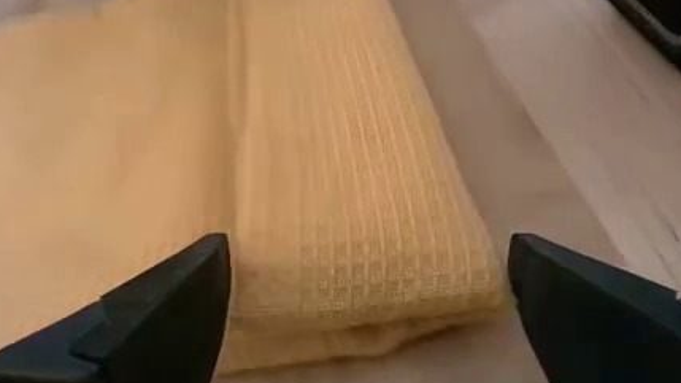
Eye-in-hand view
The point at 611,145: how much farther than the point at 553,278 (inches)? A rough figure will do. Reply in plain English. Something like 2 in.
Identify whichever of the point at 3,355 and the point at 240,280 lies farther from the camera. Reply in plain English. The point at 240,280.
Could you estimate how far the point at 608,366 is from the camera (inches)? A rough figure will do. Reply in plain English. 3 in.
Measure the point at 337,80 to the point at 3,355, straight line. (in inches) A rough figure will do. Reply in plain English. Estimated: 4 in.
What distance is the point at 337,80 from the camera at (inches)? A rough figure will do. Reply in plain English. Close to 6 in.
